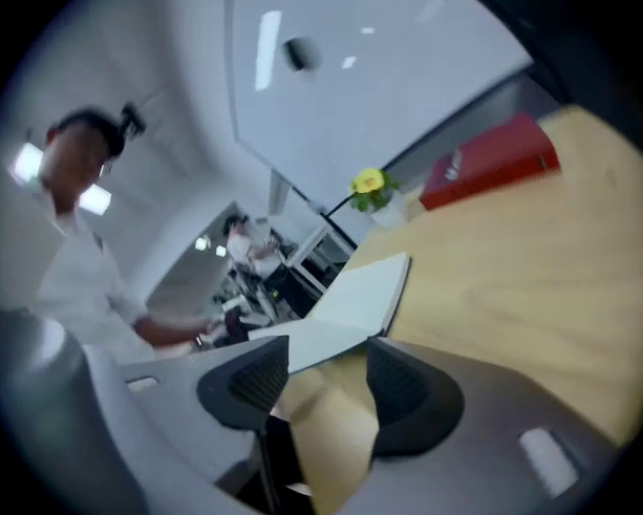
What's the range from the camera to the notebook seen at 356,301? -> Close to 28 cm.
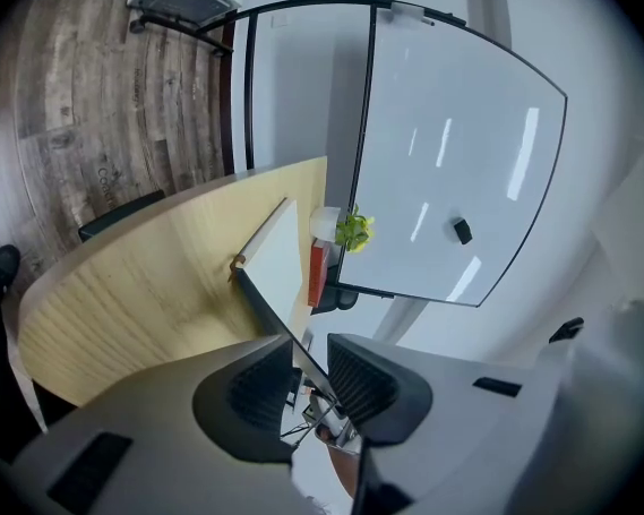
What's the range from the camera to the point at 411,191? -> Close to 58 cm.
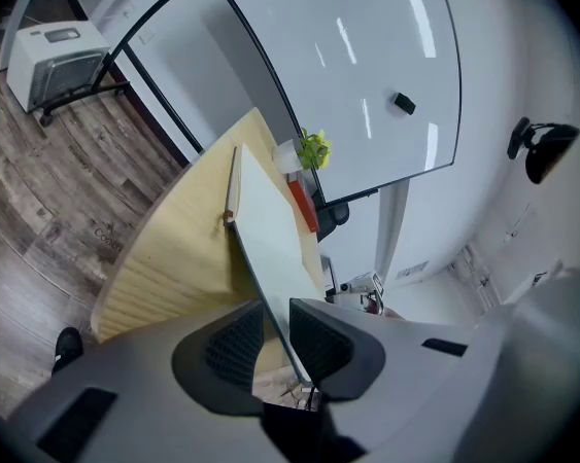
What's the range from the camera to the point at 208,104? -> Close to 65 cm.
